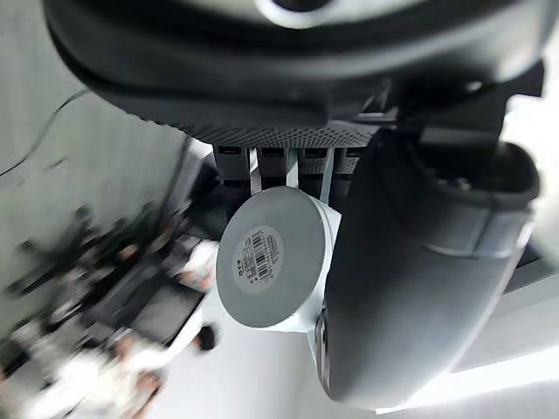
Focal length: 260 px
1. Depth to the point at column 545, row 336, please. (in m) Tell me briefly.
Looks like 1.651 m.
2. distance the point at column 467, row 120 and the point at column 479, row 207
(in m) Tell me briefly.
About 0.016 m, straight-line.
3. How far is the point at column 356, row 236 from the point at column 252, row 104? (in m) Tell me briefly.
Roughly 0.034 m in a straight line.
4. please estimate depth for the point at column 356, row 236
(in m) Tell me briefly.
Depth: 0.056 m.
5. what is distance of the point at column 252, row 104 to the camera
(in m) Tell me briefly.
0.050 m from the camera.
6. Looking at this photo, what's the depth of the point at column 479, row 207? (in m) Tell me briefly.
0.041 m, roughly.
7. Depth of the point at column 467, row 120 from the viewer? (in m) Tell me briefly.
0.045 m or so.
